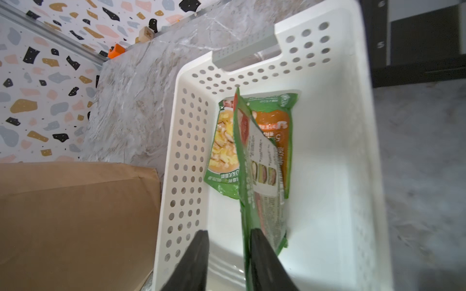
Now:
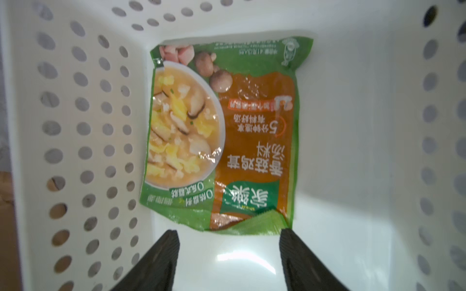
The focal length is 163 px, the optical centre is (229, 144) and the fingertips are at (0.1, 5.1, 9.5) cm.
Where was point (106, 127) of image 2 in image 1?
[195, 136]
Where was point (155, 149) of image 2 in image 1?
[215, 151]
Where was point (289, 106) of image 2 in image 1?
[285, 126]
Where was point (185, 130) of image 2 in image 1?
[232, 140]
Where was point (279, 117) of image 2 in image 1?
[280, 132]
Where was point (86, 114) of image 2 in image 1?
[190, 129]
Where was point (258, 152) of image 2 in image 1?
[269, 151]
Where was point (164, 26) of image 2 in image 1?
[226, 92]
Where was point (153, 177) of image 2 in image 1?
[212, 167]
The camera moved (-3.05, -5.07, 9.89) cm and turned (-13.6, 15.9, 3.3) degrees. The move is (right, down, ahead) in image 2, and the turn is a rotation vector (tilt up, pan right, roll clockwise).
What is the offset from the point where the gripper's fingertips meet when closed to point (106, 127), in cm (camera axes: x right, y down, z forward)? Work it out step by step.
Match in image 1: (195, 136)
Lens distortion: small
With the camera's turn undone = (195, 136) rotated by (13.6, -15.9, -3.3) degrees = (139, 96)
Parallax in x = 139 - 106 = 33 px
Pixels from centre = 139 - 229 = -90 px
Depth = (focal length * move right - pixels from centre * move ahead) / parallax = (163 * (-3.05) - (-90) * 9.89) / 33 = (-497.15 - (-890.1)) / 33 = 392.95 / 33 = 11.9 cm
Right of the camera = (x - centre x) * depth / focal length = (106 - 229) * 11.9 / 163 = -9.0 cm
Down from the camera = (y - centre y) * depth / focal length = (127 - 144) * 11.9 / 163 = -1.2 cm
From the fingertips = (right, down, depth) - fingertips = (-9.0, -1.2, 11.9) - (0.1, 5.1, 9.5) = (-9.1, -6.3, 2.4) cm
Would the fingertips close on that exact spot? no
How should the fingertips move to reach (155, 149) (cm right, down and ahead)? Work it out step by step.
Match in image 1: (215, 151)
Lens distortion: small
With the camera's turn undone = (215, 151) rotated by (13.6, -15.9, -3.3) degrees = (165, 113)
Parallax in y = 113 - 149 = -36 px
Pixels from centre = 113 - 144 = -31 px
Depth = (focal length * move down - pixels from centre * move ahead) / parallax = (163 * (-5.07) - (-31) * 9.89) / (-36) = (-826.41 - (-306.59)) / (-36) = -519.82 / (-36) = 14.4 cm
Right of the camera = (x - centre x) * depth / focal length = (155 - 229) * 14.4 / 163 = -6.5 cm
Down from the camera = (y - centre y) * depth / focal length = (149 - 144) * 14.4 / 163 = 0.4 cm
From the fingertips = (right, down, depth) - fingertips = (-6.5, 0.4, 14.4) - (0.1, 5.1, 9.5) = (-6.6, -4.7, 4.9) cm
Would the fingertips close on that exact spot? no
